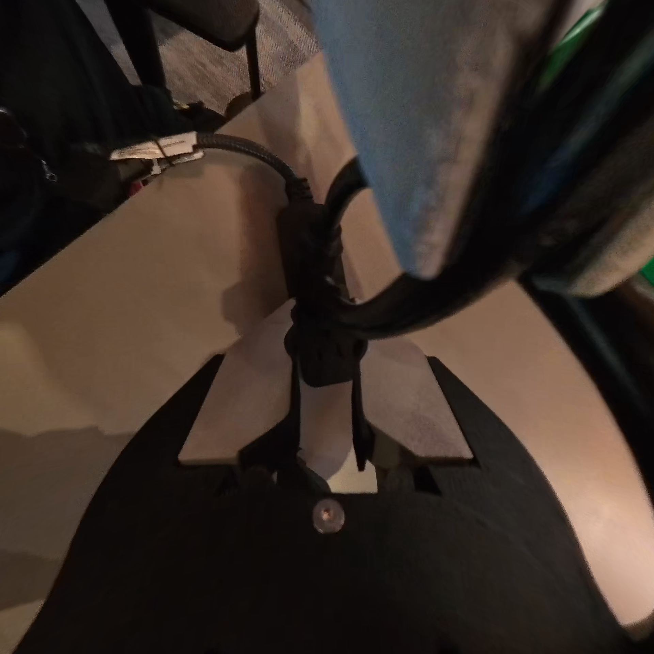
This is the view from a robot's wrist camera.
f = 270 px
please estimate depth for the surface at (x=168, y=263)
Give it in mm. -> It's 188mm away.
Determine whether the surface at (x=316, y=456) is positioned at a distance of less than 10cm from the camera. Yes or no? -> No.
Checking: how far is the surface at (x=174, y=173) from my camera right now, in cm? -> The camera is 19.3cm from the surface at (x=174, y=173).
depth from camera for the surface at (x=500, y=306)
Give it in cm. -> That's 22.3cm.
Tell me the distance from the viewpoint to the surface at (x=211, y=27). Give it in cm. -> Roughly 27.6cm from the viewpoint.
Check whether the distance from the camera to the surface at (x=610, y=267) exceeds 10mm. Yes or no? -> Yes.
